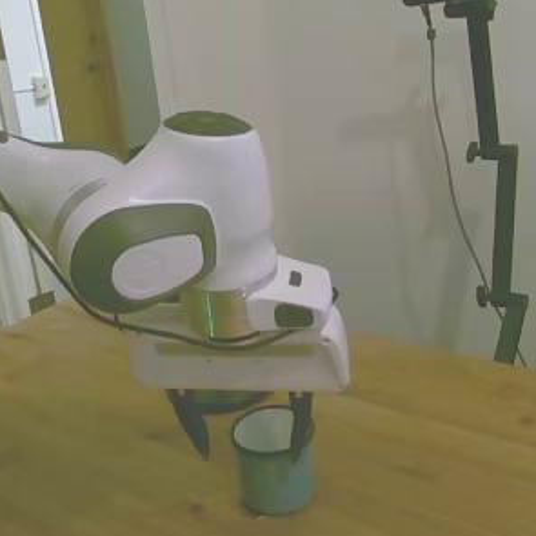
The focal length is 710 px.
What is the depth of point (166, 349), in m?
0.640
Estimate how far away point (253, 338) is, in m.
0.606
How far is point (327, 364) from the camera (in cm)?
61.2
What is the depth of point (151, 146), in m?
0.535
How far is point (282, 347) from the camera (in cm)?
61.6
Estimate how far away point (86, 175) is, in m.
0.558
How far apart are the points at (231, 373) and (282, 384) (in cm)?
4.6
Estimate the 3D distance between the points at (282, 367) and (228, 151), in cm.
21.1
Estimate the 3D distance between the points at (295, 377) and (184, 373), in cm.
10.0
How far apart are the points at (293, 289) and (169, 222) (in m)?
0.138
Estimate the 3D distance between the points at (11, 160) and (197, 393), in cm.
27.2
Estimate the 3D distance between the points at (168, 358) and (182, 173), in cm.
20.2
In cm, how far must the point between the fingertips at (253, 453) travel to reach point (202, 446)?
5.1
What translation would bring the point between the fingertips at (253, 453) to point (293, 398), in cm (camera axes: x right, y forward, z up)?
3.3, -5.2, 6.8
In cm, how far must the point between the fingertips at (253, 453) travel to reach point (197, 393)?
9.3
